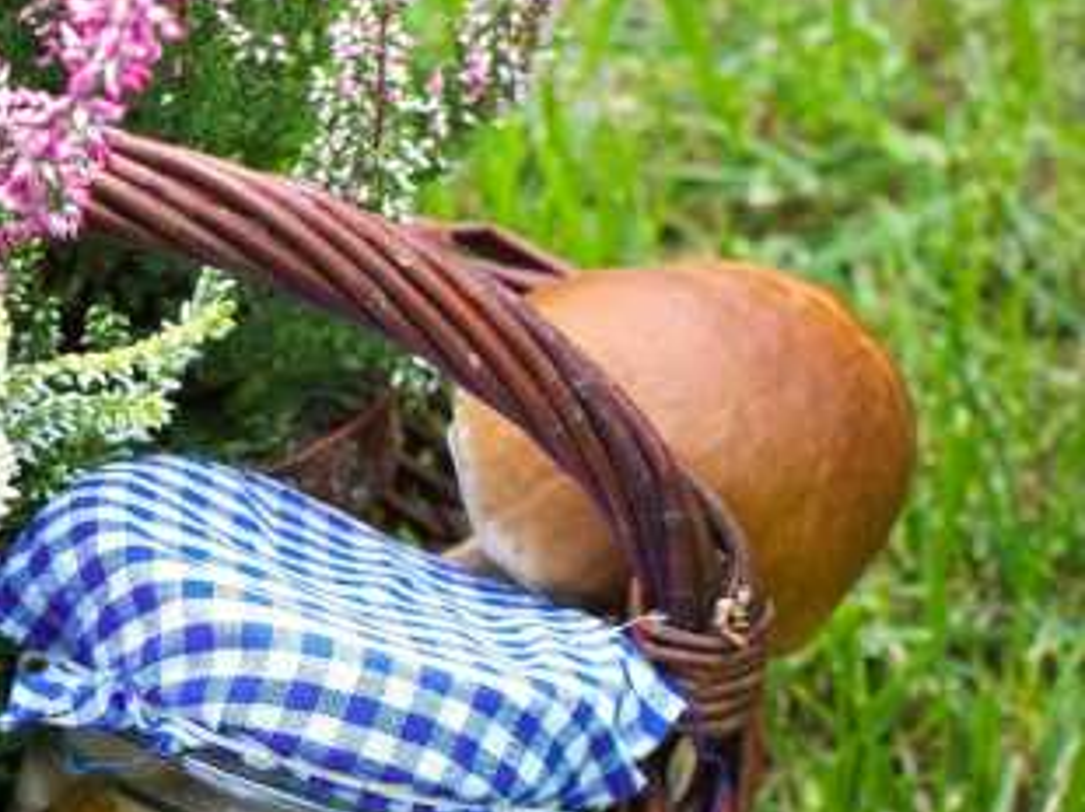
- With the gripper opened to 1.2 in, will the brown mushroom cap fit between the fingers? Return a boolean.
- false
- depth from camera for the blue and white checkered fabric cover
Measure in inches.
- Approximately 24.0 in.
